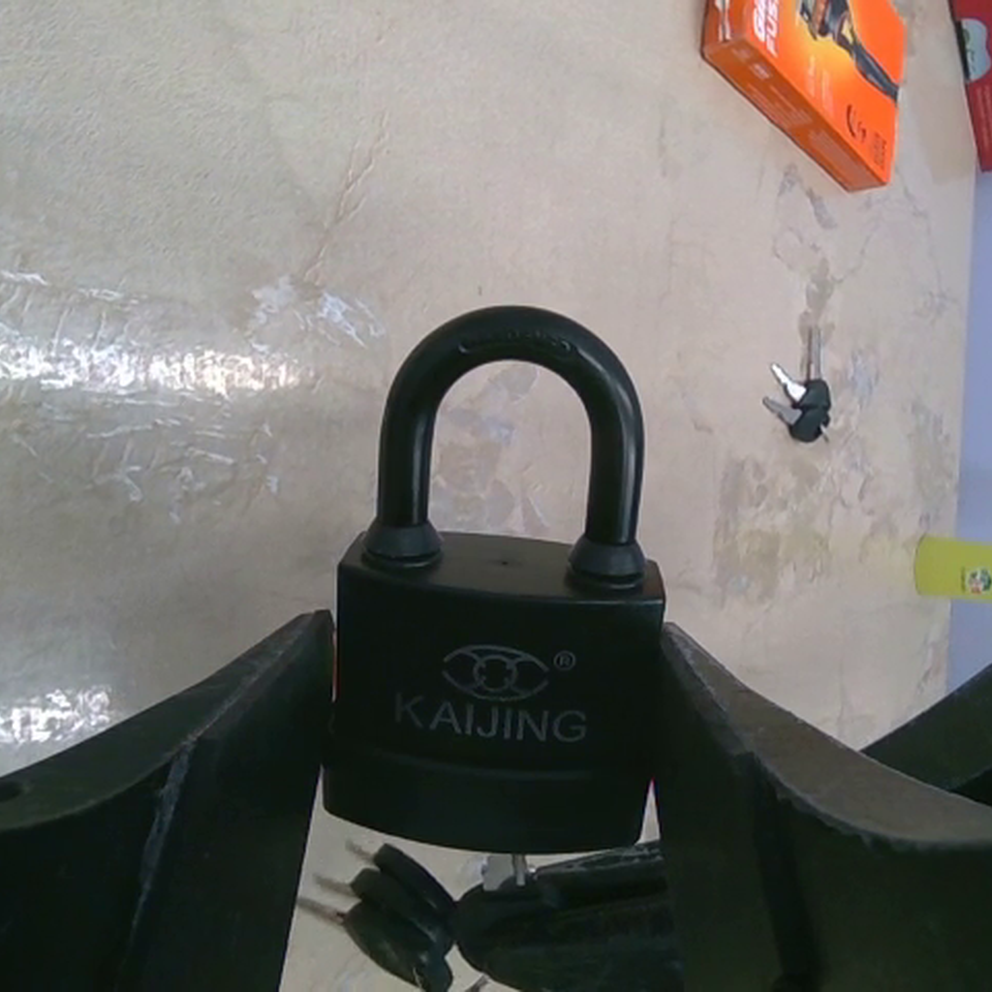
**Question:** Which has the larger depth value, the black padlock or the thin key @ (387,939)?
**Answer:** The thin key.

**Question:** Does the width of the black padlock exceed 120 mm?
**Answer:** No.

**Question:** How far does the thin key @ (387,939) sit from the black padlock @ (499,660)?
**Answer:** About 101 mm.

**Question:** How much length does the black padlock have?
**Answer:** About 84 mm.

